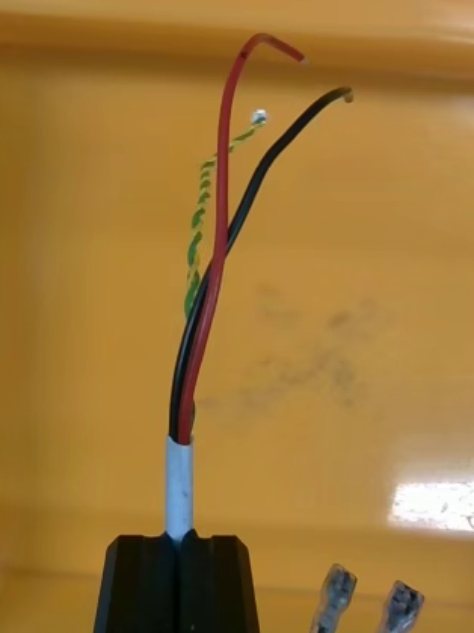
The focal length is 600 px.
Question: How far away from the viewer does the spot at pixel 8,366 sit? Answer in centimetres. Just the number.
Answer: 27.7

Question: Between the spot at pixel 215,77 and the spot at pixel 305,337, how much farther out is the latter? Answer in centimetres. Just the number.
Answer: 4.4

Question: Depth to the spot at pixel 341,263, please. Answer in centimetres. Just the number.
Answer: 27.3

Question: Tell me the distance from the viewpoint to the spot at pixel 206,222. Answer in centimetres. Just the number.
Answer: 26.0

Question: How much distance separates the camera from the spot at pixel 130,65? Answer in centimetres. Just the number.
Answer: 23.5

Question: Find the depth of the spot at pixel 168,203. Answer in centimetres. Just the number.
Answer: 25.7

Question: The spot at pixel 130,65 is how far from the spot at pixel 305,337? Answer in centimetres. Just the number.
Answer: 14.4

